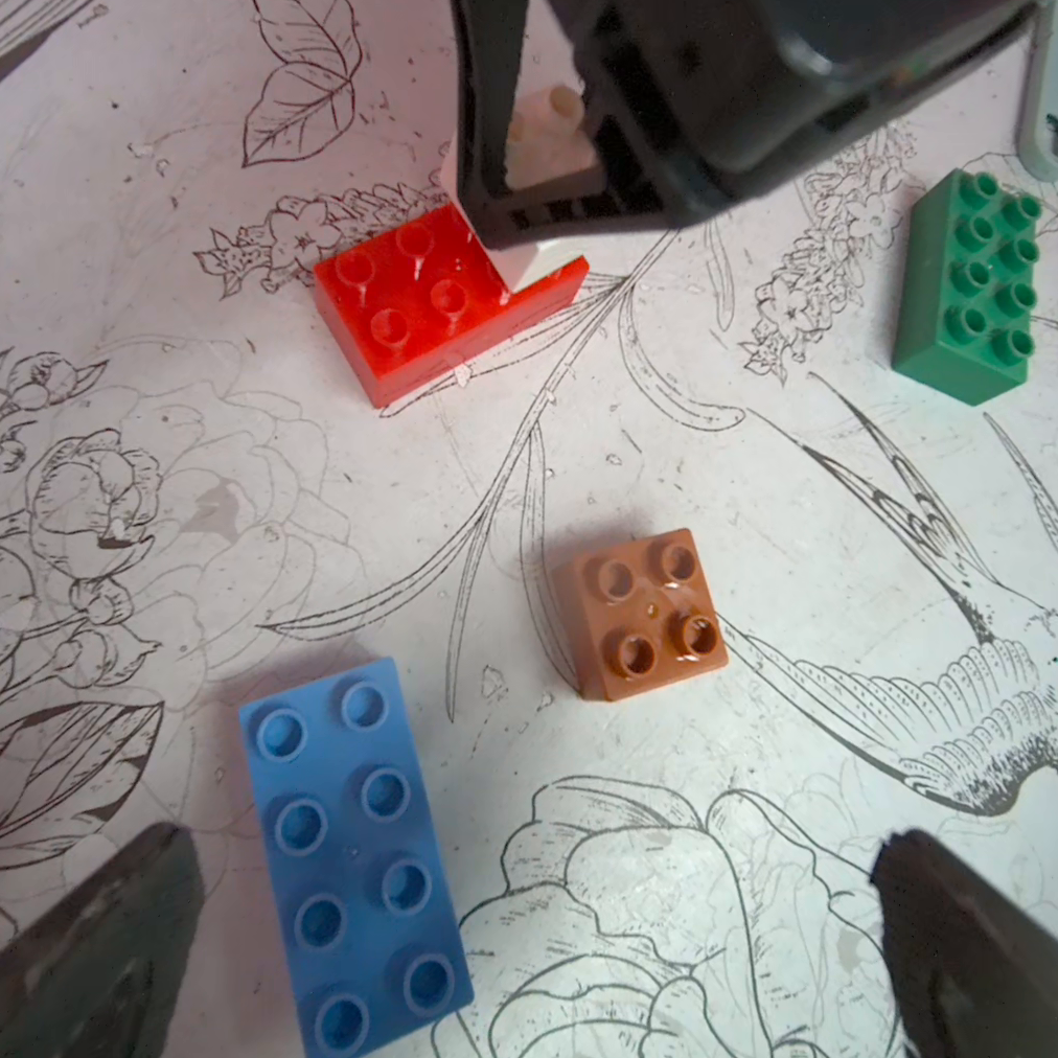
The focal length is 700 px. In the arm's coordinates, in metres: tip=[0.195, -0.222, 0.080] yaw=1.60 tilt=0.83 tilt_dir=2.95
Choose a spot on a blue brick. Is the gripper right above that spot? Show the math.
Blue brick: pixel (341, 798)
Where the gripper would land: (468, 809)
Offset right in the picture ≈ -0.029 m
Offset up in the picture ≈ 0.005 m
Picture right, in the arm's axes = (cos(yaw), sin(yaw)) = (cos(1.60), sin(1.60)) = (-0.029, 1.000)
Picture up, in the arm's axes = (-sin(yaw), cos(yaw)) = (-1.000, -0.029)
Move = offset right · picture right + offset up · picture up = -0.029 · (-0.029, 1.000) + 0.005 · (-1.000, -0.029) = (-0.004, -0.029) m
Goal = tip + move = (0.195, -0.222) + (-0.004, -0.029) = (0.191, -0.251) m
Length of the move = √((-0.004)² + (-0.029)²) = 0.029 m
Lined up (within 0.02 m)? 0.029 ≥ 0.02, so no
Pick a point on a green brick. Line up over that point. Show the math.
Green brick: pixel (968, 270)
Where the gripper would land: (468, 809)
Offset right in the picture ≈ 0.147 m
Offset up in the picture ≈ 0.143 m
Picture right, in the arm's axes = (cos(yaw), sin(yaw)) = (cos(1.60), sin(1.60)) = (-0.029, 1.000)
Picture up, in the arm's axes = (-sin(yaw), cos(yaw)) = (-1.000, -0.029)
Move = offset right · picture right + offset up · picture up = 0.147 · (-0.029, 1.000) + 0.143 · (-1.000, -0.029) = (-0.147, 0.143) m
Goal = tip + move = (0.195, -0.222) + (-0.147, 0.143) = (0.048, -0.079) m
Length of the move = √((-0.147)² + 0.143²) = 0.205 m
Lined up before the move (within 0.02 m)? 0.205 ≥ 0.02, so no
